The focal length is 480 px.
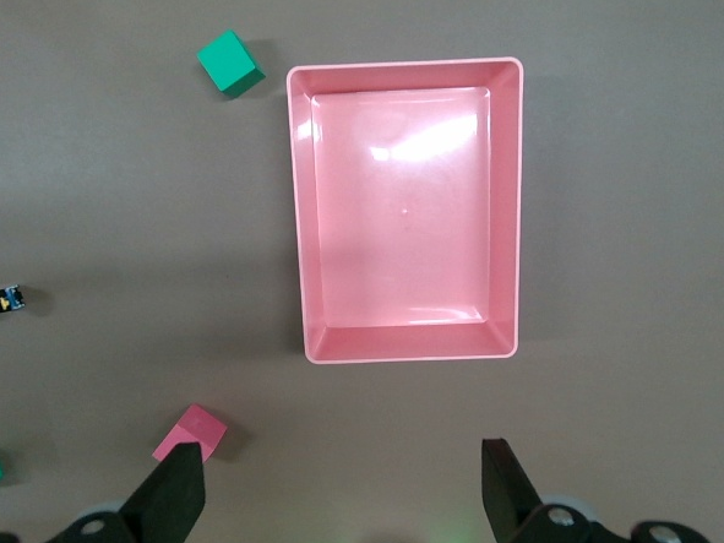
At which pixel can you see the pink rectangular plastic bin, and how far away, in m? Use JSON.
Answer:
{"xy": [403, 346], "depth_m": 0.568}

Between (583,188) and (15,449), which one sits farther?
(15,449)

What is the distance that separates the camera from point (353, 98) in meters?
0.574

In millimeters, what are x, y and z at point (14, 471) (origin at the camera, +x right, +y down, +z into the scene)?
(-510, 293, 701)

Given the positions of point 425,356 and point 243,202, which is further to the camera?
point 243,202

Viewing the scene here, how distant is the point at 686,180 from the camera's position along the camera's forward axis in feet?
1.891

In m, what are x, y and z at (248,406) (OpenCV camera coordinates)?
(-0.159, 0.189, 0.666)

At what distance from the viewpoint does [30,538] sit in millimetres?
725

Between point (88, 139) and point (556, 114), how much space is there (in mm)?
580

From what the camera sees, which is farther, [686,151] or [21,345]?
[21,345]

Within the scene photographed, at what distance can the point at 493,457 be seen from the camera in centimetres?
13.5

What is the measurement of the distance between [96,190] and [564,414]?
0.692 meters

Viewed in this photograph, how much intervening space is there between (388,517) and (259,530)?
0.196 m

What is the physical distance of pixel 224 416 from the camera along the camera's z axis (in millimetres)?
670

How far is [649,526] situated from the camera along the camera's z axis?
0.096 m

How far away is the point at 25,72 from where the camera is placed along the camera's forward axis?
0.584 metres

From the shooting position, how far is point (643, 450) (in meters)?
0.654

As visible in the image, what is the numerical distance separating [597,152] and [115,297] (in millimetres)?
649
